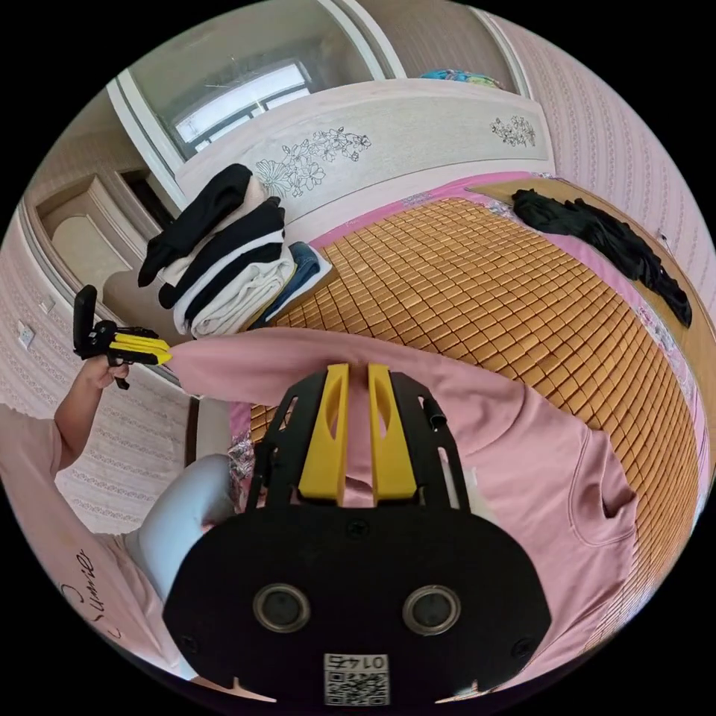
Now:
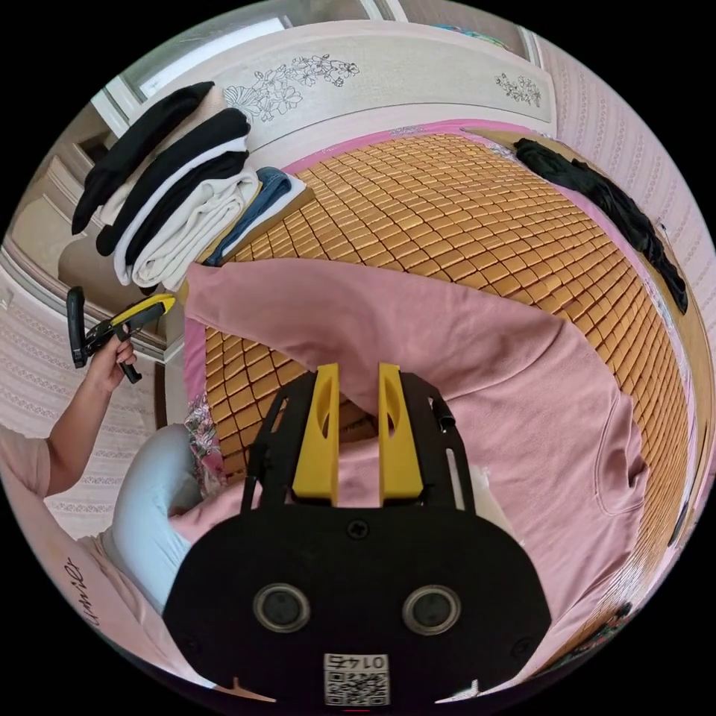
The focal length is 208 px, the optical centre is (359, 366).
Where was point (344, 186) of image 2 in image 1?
[363, 265]
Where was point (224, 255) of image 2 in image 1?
[267, 320]
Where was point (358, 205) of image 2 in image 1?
[372, 284]
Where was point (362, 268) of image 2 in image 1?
[372, 339]
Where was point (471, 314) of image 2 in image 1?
[450, 379]
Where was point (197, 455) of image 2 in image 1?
[236, 478]
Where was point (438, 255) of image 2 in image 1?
[430, 330]
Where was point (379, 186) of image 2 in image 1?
[389, 265]
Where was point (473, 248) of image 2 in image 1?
[459, 321]
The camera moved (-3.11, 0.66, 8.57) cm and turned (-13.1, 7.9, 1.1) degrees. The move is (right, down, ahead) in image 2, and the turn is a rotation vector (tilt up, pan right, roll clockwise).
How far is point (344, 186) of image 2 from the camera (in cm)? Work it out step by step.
Same point in image 1: (363, 265)
Lens distortion: too large to triangulate
Depth by eye ≈ 33.0 cm
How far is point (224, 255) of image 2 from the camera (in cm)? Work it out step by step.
Same point in image 1: (267, 320)
Lens distortion: too large to triangulate
Depth by eye ≈ 32.8 cm
